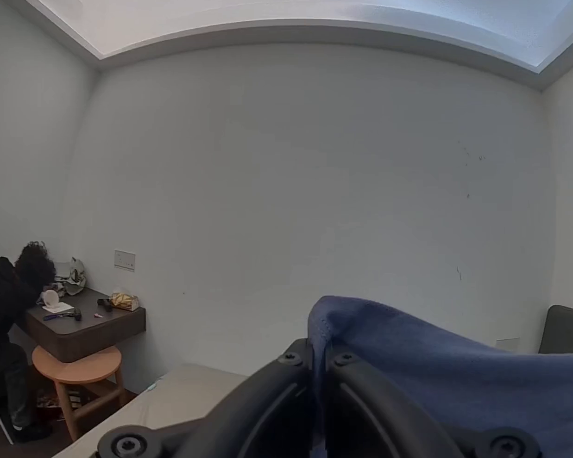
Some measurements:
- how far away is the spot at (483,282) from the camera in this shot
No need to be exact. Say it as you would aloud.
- One hundred four centimetres
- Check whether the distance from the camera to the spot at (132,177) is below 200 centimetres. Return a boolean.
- True
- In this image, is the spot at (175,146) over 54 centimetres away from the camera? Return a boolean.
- True
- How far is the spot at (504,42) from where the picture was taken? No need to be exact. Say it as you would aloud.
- Ninety-eight centimetres
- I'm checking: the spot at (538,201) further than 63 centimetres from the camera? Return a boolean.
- True
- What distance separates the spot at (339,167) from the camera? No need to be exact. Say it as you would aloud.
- One hundred twenty centimetres
